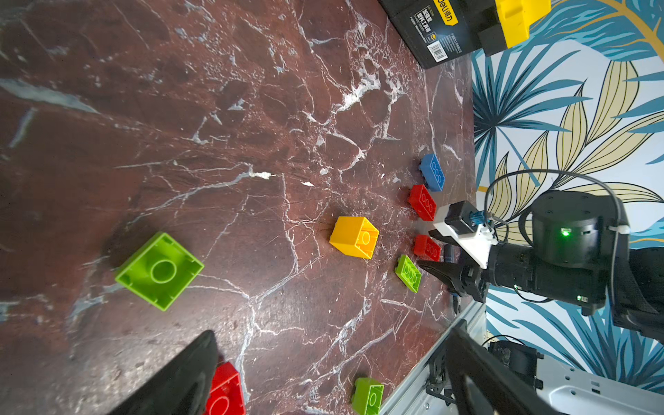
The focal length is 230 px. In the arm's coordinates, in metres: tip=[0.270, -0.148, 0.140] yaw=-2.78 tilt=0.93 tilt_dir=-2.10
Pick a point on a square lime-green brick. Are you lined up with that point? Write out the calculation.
Square lime-green brick: pixel (160, 270)
Going straight down, the gripper lands at: (216, 283)
Gap right in the picture ≈ -0.040 m
Gap up in the picture ≈ 0.017 m
Picture right, in the arm's axes = (cos(yaw), sin(yaw)) = (cos(-2.78), sin(-2.78)) = (-0.935, -0.354)
Picture up, in the arm's axes = (-sin(yaw), cos(yaw)) = (0.354, -0.935)
Move = gap right × picture right + gap up × picture up = -0.040 × (-0.935, -0.354) + 0.017 × (0.354, -0.935) = (0.043, -0.002) m
Goal = tip + move = (0.270, -0.148) + (0.043, -0.002) = (0.313, -0.150) m
Distance to move = √(0.043² + (-0.002)²) = 0.043 m
Lined up (within 0.02 m)? 0.043 ≥ 0.02, so no
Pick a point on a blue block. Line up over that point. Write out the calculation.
Blue block: pixel (430, 166)
Going straight down, the gripper lands at: (216, 283)
Gap right in the picture ≈ 0.345 m
Gap up in the picture ≈ 0.135 m
Picture right, in the arm's axes = (cos(yaw), sin(yaw)) = (cos(-2.78), sin(-2.78)) = (-0.935, -0.354)
Picture up, in the arm's axes = (-sin(yaw), cos(yaw)) = (0.354, -0.935)
Move = gap right × picture right + gap up × picture up = 0.345 × (-0.935, -0.354) + 0.135 × (0.354, -0.935) = (-0.275, -0.248) m
Goal = tip + move = (0.270, -0.148) + (-0.275, -0.248) = (-0.005, -0.396) m
Distance to move = √((-0.275)² + (-0.248)²) = 0.370 m
Lined up to begin with (within 0.02 m)? 0.370 ≥ 0.02, so no
